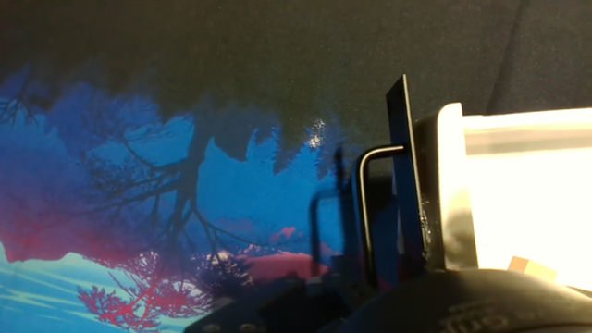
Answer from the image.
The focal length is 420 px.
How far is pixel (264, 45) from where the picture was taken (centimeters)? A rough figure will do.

Approx. 37 cm.

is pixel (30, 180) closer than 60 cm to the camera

Yes.

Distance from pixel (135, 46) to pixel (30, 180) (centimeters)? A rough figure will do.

Approx. 14 cm.

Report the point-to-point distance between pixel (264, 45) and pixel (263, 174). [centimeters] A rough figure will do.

Approx. 11 cm.

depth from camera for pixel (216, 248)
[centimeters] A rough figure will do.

Approx. 36 cm.

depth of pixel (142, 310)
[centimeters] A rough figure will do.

Approx. 35 cm.

